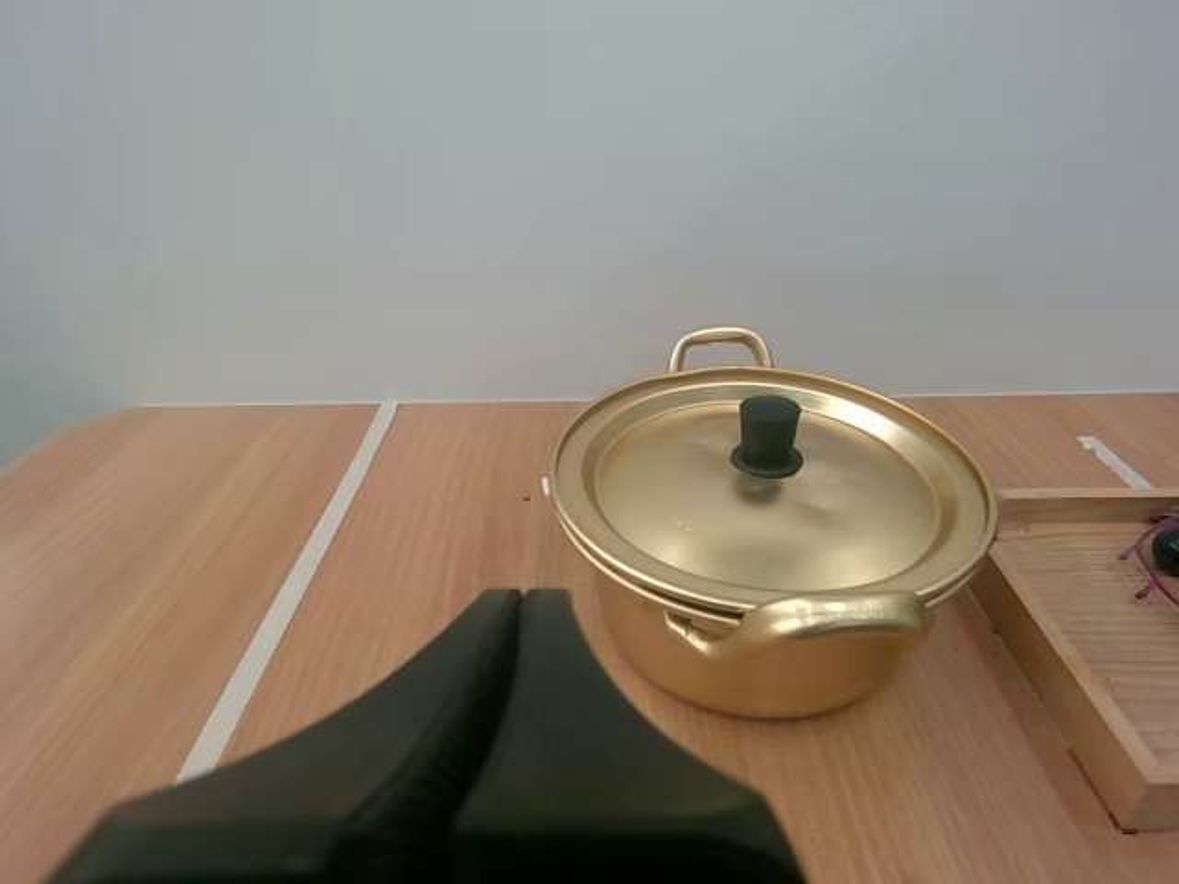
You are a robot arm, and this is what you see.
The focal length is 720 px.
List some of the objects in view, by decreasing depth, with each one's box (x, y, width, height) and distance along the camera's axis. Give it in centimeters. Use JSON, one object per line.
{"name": "wooden tray", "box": [973, 488, 206, 343], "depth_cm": 28.0}
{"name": "small black round object", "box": [731, 396, 72, 83], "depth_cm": 26.9}
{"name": "gold pot lid", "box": [553, 328, 444, 285], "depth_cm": 26.7}

